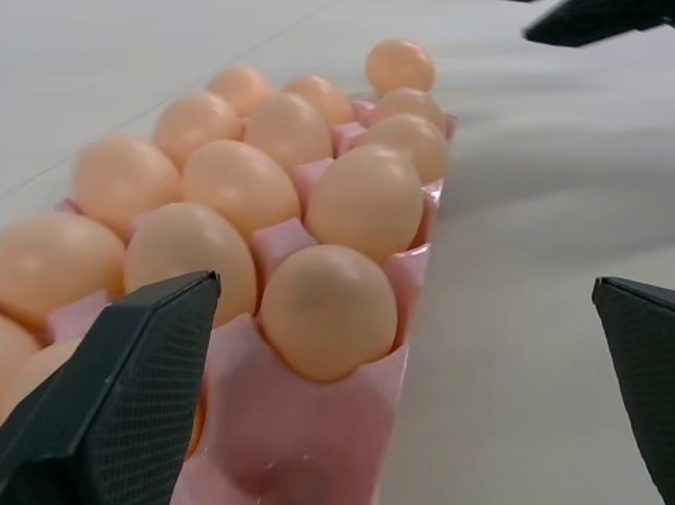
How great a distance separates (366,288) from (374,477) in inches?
1.67

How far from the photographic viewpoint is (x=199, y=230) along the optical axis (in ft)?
0.46

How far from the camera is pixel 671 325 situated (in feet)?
0.25

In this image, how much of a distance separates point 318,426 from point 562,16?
241 millimetres

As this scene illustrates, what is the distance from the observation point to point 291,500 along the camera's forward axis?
120 mm

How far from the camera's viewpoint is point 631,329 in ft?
0.29

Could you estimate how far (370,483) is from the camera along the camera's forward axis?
111 mm

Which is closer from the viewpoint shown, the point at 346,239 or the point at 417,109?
the point at 346,239

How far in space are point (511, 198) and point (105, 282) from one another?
190mm

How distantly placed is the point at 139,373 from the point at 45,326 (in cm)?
8.3

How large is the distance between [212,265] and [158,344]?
0.06 metres

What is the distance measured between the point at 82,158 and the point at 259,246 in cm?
6.9

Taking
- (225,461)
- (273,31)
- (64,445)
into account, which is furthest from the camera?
(273,31)

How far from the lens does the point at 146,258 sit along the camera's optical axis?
137 millimetres

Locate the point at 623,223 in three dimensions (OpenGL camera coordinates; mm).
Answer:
(131, 13, -245)

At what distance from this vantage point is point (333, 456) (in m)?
0.12

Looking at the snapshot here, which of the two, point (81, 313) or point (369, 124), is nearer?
point (81, 313)

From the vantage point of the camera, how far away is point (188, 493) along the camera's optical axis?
9.0 cm

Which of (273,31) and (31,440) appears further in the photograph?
(273,31)

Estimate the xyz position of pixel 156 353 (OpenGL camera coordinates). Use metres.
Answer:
(-0.024, -0.013, -0.074)

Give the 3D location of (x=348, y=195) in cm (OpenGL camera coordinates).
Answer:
(0.3, 1.6, -15.8)

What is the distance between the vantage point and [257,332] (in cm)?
12.9

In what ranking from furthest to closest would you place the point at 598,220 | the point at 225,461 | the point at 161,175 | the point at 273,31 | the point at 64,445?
the point at 273,31, the point at 598,220, the point at 161,175, the point at 225,461, the point at 64,445
